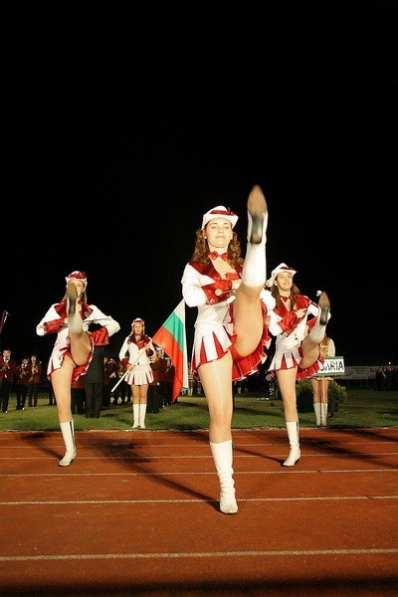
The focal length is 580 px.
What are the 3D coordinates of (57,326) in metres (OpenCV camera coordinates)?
(-1.52, 0.30, 6.21)

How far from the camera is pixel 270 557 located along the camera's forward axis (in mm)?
2867

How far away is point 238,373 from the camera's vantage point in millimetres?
4402

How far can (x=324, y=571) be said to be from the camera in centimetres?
266

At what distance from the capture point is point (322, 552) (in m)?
2.94

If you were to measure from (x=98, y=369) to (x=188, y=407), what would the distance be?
3787 millimetres

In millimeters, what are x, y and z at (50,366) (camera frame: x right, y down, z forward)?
(-1596, 731, 6234)

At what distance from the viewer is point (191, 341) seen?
38188 mm

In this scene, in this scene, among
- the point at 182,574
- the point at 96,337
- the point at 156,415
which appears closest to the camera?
the point at 182,574

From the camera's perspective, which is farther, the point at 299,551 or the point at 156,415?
the point at 156,415

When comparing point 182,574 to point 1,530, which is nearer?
point 182,574

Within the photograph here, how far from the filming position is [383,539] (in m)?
3.18

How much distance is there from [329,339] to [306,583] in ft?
29.0

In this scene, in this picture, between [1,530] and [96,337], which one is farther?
[96,337]

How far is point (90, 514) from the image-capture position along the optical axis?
12.7ft

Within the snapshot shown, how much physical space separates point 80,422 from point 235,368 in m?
8.68

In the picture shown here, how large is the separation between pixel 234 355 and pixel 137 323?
7.33 metres

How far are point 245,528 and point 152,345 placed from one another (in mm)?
8603

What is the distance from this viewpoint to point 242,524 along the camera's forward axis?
11.6 feet

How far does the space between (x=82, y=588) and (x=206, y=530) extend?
3.46 ft

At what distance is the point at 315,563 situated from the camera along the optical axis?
109 inches

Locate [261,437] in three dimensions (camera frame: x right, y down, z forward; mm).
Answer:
(935, 2086, 8734)

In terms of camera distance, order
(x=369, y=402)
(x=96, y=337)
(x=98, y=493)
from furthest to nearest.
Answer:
(x=369, y=402)
(x=96, y=337)
(x=98, y=493)
